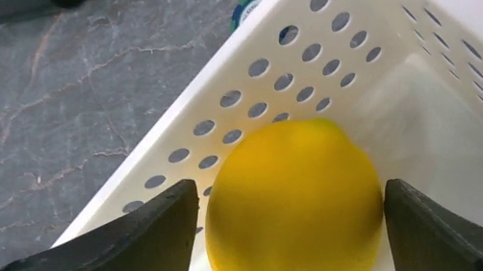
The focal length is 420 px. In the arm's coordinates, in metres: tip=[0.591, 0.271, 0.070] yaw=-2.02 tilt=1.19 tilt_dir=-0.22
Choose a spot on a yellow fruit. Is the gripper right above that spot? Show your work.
Yellow fruit: at (292, 231)
Where the gripper would land: (290, 187)
Gap right in the picture ≈ 0.009 m
Gap up in the picture ≈ -0.016 m
Picture right, in the arm's axes = (cos(yaw), sin(yaw)) = (cos(-2.02), sin(-2.02)) = (-0.434, -0.901)
Picture up, in the arm's axes = (-sin(yaw), cos(yaw)) = (0.901, -0.434)
Move = gap right * picture right + gap up * picture up = 0.009 * (-0.434, -0.901) + (-0.016) * (0.901, -0.434) = (-0.018, -0.001) m
New position = tip + move = (0.591, 0.271) + (-0.018, -0.001) = (0.573, 0.270) m
Length of the move = sqrt((-0.018)^2 + (-0.001)^2) = 0.018 m
Lined up (within 0.02 m)? 0.018 < 0.02, so yes
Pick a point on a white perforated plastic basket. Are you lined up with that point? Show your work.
White perforated plastic basket: at (418, 91)
Where the gripper would land: (290, 187)
Gap right in the picture ≈ 0.037 m
Gap up in the picture ≈ 0.045 m
Picture right, in the arm's axes = (cos(yaw), sin(yaw)) = (cos(-2.02), sin(-2.02)) = (-0.434, -0.901)
Picture up, in the arm's axes = (-sin(yaw), cos(yaw)) = (0.901, -0.434)
Move = gap right * picture right + gap up * picture up = 0.037 * (-0.434, -0.901) + 0.045 * (0.901, -0.434) = (0.024, -0.053) m
New position = tip + move = (0.591, 0.271) + (0.024, -0.053) = (0.615, 0.218) m
Length of the move = sqrt(0.024^2 + (-0.053)^2) = 0.058 m
Lined up (within 0.02 m)? 0.058 >= 0.02, so no
